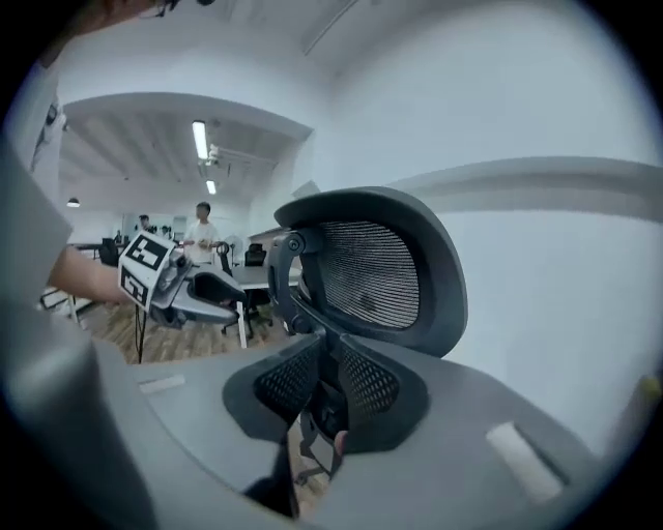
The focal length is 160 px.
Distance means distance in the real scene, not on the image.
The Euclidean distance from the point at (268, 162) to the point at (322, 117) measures two hundred ten centimetres.
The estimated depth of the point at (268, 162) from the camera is two hundred seventy-one centimetres.
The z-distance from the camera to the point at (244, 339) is one hundred forty-seven centimetres.
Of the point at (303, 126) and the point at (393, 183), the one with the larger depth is the point at (303, 126).
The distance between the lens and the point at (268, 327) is two hundred one centimetres.
